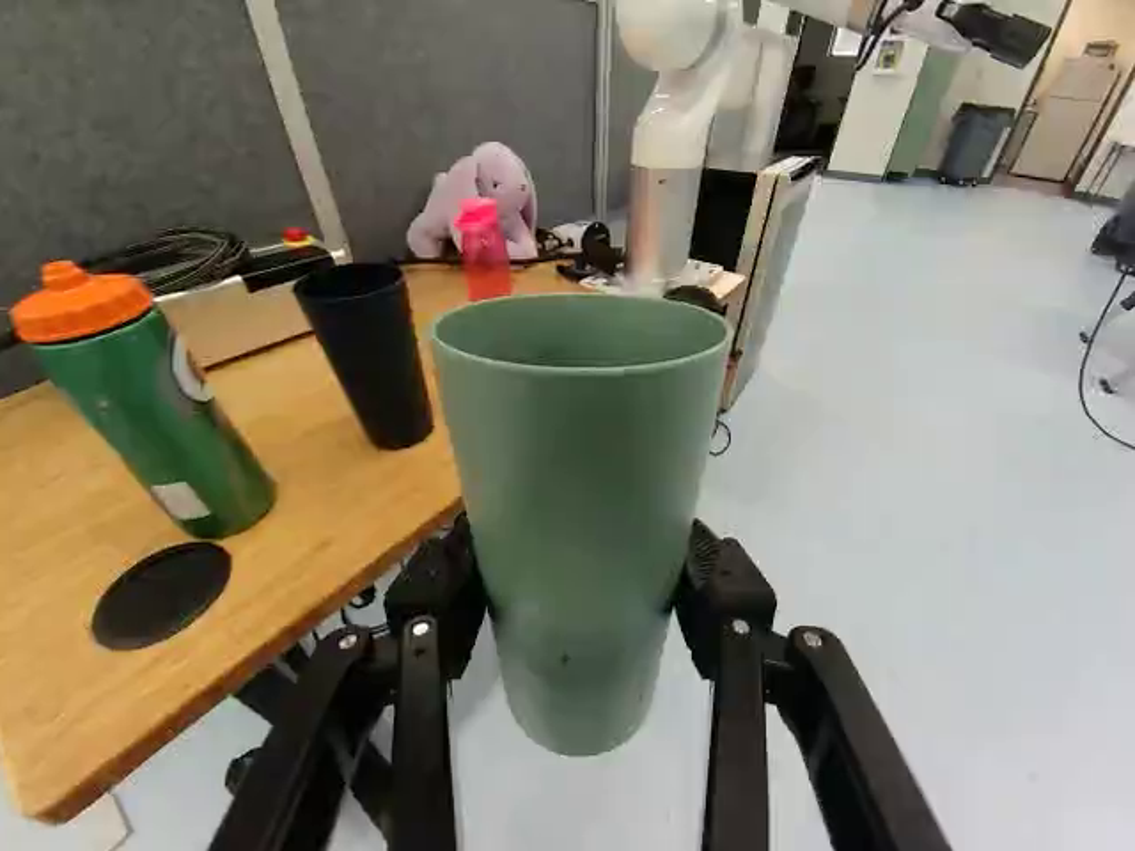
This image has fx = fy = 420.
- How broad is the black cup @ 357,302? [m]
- 0.075m
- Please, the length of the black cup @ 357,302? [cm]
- 17.5cm
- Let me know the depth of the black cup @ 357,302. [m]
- 0.330m
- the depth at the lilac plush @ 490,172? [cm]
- 73.5cm
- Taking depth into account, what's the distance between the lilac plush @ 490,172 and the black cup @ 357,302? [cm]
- 54.2cm
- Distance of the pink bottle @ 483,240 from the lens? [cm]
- 57.0cm
